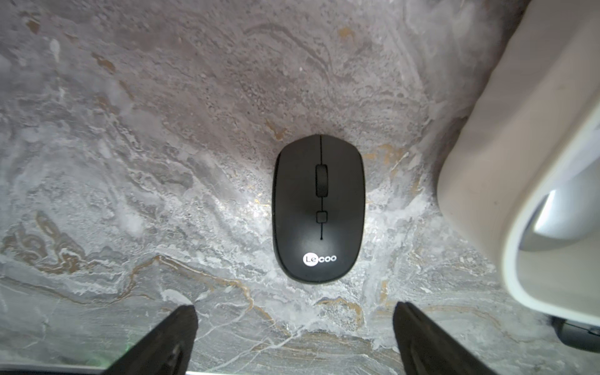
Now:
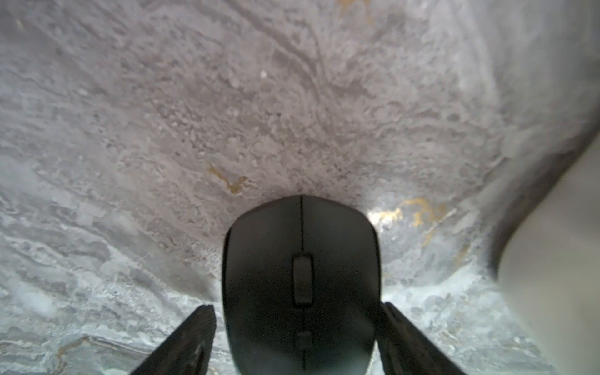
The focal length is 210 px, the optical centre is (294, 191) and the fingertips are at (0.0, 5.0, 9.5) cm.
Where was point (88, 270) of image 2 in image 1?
[175, 195]
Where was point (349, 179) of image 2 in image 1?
[345, 131]
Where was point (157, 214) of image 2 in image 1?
[229, 153]
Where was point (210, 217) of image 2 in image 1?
[261, 156]
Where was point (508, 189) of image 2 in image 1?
[436, 139]
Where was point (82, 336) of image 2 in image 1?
[154, 255]
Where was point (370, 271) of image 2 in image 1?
[359, 182]
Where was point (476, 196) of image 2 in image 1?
[418, 143]
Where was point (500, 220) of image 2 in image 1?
[434, 160]
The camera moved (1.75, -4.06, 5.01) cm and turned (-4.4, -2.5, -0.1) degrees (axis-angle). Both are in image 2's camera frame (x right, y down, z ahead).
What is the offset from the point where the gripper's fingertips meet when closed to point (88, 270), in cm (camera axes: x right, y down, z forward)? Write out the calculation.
In image 1: (175, 195)
Lens distortion: small
Without the rotation = (175, 195) rotated by (4.4, 2.5, 0.1) degrees = (187, 179)
Shift in x = 187 - 88 = 99 px
Pixels from centre = 187 - 294 = -107 px
Depth = (focal length * move right - pixels from centre * move ahead) / shift = (210 * 1.75 - (-107) * 5.01) / 99 = (367.5 - (-536.07)) / 99 = 903.57 / 99 = 9.1 cm
Right of the camera ~ -9.0 cm
Down from the camera ~ 3.2 cm
Offset = (right, down, depth) - fingertips = (-9.0, 3.2, 9.1) - (0.0, 5.0, 9.5) = (-9.0, -1.8, -0.4) cm
Between the fingers? no
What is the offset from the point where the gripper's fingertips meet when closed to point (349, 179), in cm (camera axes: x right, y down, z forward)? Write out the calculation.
In image 1: (345, 131)
Lens distortion: small, but non-square pixels can throw off triangulation
Depth ~ 7.5 cm
Right of the camera = (x - centre x) * depth / focal length = (349 - 294) * 7.5 / 210 = 2.0 cm
Down from the camera = (y - centre y) * depth / focal length = (179 - 191) * 7.5 / 210 = -0.4 cm
Offset = (right, down, depth) - fingertips = (2.0, -0.4, 7.5) - (0.0, 5.0, 9.5) = (2.0, -5.4, -2.0) cm
Between the fingers? no
